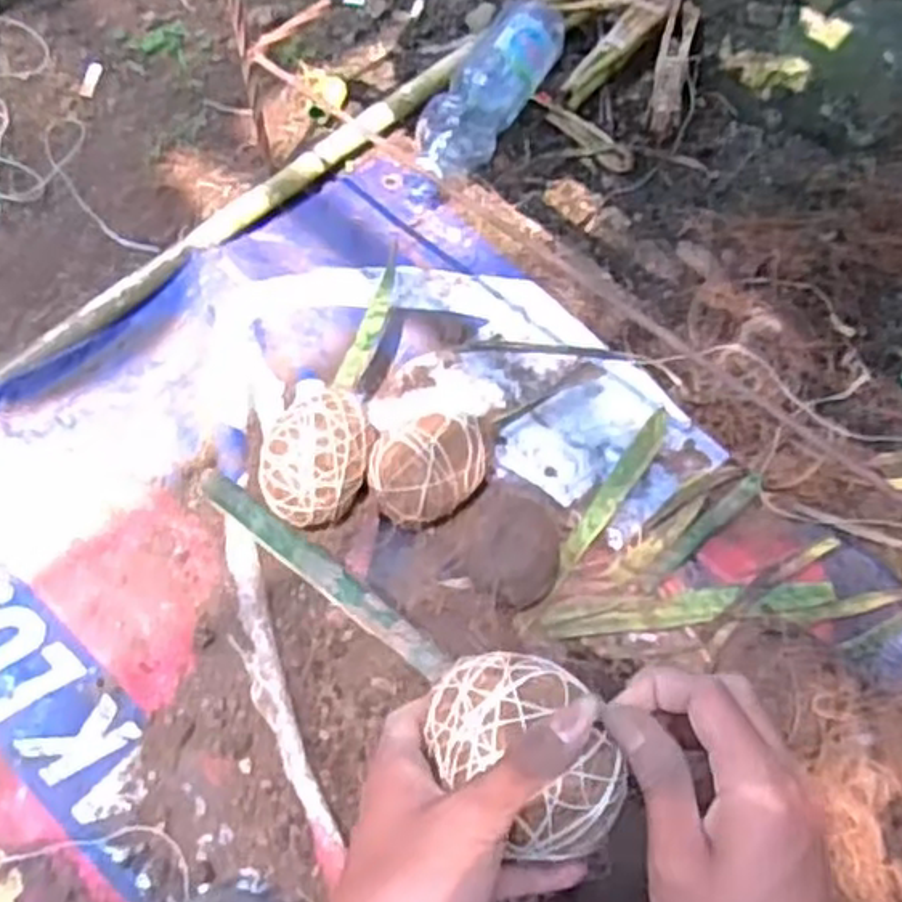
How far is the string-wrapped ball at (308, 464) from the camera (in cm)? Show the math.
Edge pixels: (312, 381), (312, 528)
True span ≈ 10.2 cm
Span in pixels = 528 - 381 = 147 px
Focal length ≈ 1000 px
Distance from the camera = focal length × true span / span in pixels = 1000 × 10.2 / 147 = 69.4 cm
